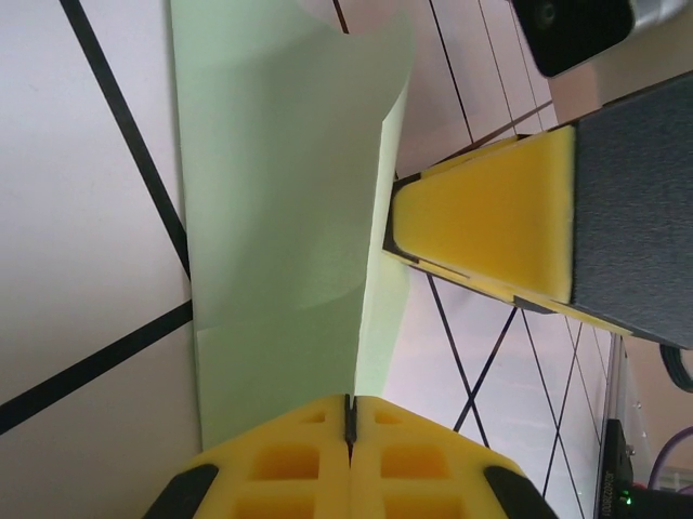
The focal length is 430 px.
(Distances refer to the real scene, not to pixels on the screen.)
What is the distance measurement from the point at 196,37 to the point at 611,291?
111 millimetres

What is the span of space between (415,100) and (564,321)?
0.832 ft

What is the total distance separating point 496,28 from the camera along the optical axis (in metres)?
0.336

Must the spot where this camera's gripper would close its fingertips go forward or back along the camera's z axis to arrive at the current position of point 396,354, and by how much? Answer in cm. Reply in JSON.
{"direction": "forward", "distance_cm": 5.9}

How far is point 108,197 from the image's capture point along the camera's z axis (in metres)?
0.083

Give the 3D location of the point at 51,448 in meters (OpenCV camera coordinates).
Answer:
(-0.048, 0.031, 0.070)

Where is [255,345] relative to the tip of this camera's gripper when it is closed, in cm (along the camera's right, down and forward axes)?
(-2.3, -1.4, 1.0)

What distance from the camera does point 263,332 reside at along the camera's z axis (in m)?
0.106

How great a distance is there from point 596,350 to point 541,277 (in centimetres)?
43.5

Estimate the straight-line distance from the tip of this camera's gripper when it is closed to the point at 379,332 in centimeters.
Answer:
5.5

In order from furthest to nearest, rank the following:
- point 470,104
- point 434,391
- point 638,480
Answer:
point 638,480 > point 470,104 > point 434,391

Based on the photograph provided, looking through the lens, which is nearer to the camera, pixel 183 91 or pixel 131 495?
pixel 131 495

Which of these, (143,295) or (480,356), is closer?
(143,295)

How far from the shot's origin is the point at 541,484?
24.9cm

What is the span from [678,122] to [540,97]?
39.8 cm

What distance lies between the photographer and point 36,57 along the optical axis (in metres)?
0.077

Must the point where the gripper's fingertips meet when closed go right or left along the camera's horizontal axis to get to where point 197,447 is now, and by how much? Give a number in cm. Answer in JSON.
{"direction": "left", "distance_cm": 3.2}

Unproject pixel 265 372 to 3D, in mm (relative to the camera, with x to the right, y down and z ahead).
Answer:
(-19, 27, 104)

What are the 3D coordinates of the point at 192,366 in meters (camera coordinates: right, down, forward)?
(-0.033, 0.022, 0.092)

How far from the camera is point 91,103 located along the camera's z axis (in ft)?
0.273

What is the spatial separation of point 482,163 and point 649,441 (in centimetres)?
74.4

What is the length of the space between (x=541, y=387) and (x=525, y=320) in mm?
47

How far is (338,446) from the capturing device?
70 millimetres

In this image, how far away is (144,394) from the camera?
0.272 ft

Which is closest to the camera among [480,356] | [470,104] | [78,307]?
[78,307]

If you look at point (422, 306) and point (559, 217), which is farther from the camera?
point (422, 306)

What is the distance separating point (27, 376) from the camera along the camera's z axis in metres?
0.069
